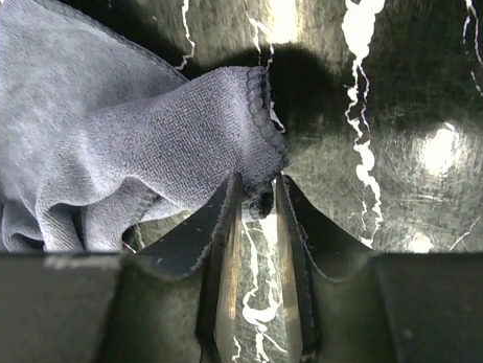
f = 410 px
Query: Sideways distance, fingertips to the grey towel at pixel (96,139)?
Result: Left by 7.0 cm.
